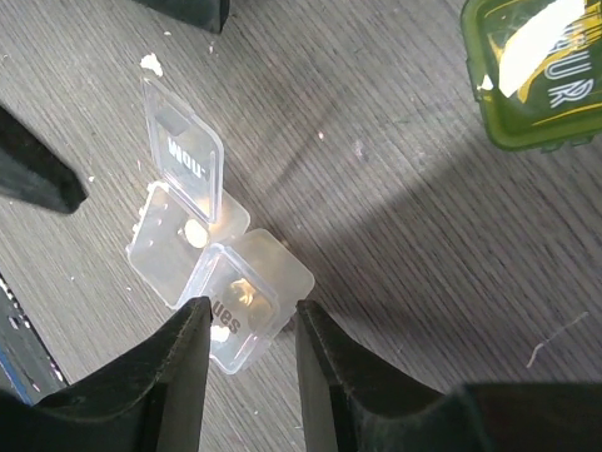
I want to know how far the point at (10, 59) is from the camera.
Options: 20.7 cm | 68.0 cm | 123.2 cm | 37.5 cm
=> 20.7 cm
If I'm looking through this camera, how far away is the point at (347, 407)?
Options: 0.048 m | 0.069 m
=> 0.069 m
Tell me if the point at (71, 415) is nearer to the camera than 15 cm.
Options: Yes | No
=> Yes
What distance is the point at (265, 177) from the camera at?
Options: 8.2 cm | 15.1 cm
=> 15.1 cm
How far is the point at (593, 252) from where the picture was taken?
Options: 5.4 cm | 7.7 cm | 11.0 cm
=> 11.0 cm
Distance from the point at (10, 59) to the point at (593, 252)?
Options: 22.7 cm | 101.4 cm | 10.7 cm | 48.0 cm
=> 22.7 cm
